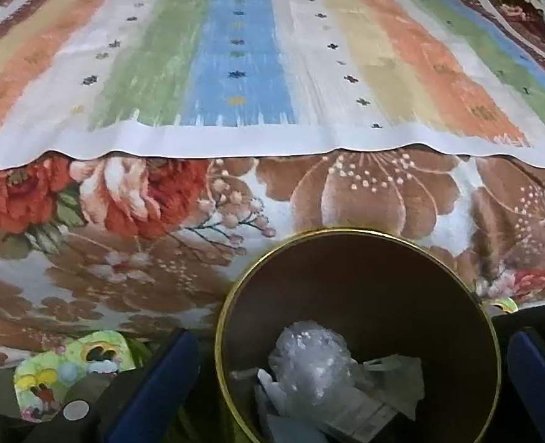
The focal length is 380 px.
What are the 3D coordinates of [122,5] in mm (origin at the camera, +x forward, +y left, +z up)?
(611, 309, 404)

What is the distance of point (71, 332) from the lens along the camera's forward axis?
49.6 centimetres

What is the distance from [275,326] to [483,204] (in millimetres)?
273

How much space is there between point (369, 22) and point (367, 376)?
1.943ft

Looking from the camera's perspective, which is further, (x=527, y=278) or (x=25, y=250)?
(x=527, y=278)

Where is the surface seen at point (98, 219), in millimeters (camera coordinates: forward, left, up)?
(321, 158, 2)

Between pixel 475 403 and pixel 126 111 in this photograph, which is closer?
pixel 475 403

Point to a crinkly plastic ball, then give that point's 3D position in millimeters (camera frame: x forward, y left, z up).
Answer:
(309, 357), at (430, -40, -159)

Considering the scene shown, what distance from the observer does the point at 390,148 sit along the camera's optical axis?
1.164ft

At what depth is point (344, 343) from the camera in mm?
449

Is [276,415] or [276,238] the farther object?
[276,415]

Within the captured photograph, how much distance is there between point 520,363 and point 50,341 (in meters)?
0.622

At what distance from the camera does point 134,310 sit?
45.2 centimetres

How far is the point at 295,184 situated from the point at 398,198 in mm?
100

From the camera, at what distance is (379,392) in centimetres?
42.3

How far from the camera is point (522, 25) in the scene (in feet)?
2.945

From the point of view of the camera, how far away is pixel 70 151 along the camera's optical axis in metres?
0.320

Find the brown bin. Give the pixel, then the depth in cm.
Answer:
(359, 276), 40.5 cm

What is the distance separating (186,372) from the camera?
0.107 m

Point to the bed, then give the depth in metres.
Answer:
(247, 65), 0.460 metres
